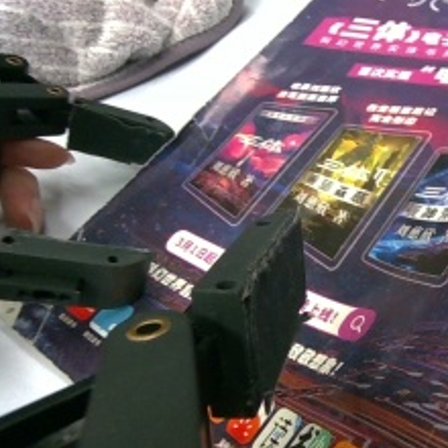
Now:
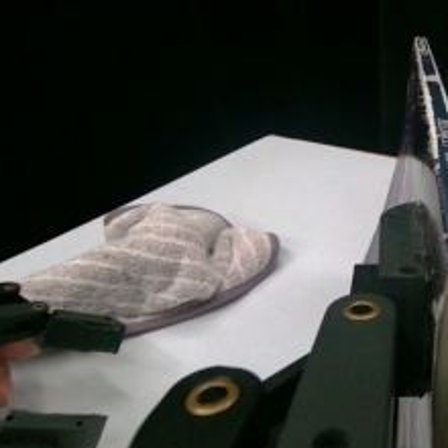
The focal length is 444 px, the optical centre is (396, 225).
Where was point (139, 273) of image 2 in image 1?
[53, 19]
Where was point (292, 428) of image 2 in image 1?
on the gripper
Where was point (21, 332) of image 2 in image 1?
moved
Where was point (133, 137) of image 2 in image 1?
out of view
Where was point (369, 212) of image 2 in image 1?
out of view
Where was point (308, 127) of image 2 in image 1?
out of view
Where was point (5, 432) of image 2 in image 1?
moved
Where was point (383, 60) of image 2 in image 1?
out of view
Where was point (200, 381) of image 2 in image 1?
on the gripper
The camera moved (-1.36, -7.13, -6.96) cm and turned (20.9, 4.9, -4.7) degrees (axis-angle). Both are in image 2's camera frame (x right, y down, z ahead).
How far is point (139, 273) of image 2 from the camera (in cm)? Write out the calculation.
Match in image 1: (53, 19)
Lens distortion: small
Without the rotation = (53, 19) rotated by (-20.9, -4.9, 4.7) degrees = (41, 160)
Shift in y = 160 - 273 = -113 px
Pixels from centre = 160 - 225 = -65 px
Depth = (focal length · move down - pixels from centre · move ahead) / shift = (444 · (-7.13) - (-65) · (-6.96)) / (-113) = (-3165.72 - 452.4) / (-113) = -3618.12 / (-113) = 32.0 cm
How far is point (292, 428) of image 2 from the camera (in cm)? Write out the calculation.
Match in image 1: it moves with the camera, so can't triangulate
Estimated depth ≈ 5.0 cm
